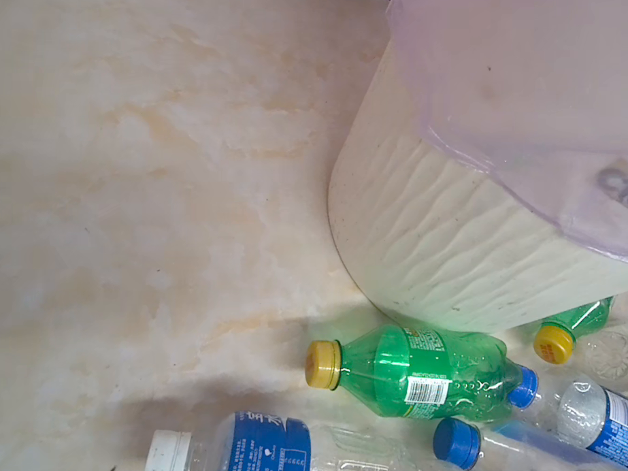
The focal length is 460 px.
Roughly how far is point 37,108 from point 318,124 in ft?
0.75

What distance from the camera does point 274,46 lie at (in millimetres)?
468

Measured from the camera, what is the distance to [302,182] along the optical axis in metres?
0.41

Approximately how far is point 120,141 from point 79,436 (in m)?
0.20

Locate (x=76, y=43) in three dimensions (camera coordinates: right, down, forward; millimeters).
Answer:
(-196, -149, 399)

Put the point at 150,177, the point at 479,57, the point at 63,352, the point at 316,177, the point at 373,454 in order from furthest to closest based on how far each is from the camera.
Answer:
the point at 316,177, the point at 150,177, the point at 63,352, the point at 373,454, the point at 479,57

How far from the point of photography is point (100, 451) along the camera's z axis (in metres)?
0.29

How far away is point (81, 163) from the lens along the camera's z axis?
0.36 meters

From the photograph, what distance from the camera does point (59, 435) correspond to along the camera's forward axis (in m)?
0.29

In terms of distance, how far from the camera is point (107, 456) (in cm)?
28.8

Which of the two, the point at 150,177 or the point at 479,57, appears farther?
the point at 150,177

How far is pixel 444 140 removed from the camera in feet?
0.67

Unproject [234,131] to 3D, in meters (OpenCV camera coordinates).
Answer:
(-0.068, -0.086, 0.412)

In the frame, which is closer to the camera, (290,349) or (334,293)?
(290,349)

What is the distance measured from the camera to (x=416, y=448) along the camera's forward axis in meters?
0.35

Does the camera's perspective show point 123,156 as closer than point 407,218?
No

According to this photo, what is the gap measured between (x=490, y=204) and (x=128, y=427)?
0.25m

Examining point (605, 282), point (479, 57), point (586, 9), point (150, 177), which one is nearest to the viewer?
point (586, 9)

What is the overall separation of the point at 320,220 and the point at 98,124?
0.624 ft

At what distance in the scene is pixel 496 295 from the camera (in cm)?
28.2

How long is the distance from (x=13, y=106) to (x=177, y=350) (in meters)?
0.21

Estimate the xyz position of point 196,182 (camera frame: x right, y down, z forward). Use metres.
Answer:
(-0.093, -0.040, 0.380)

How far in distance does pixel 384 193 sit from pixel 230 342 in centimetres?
15.0
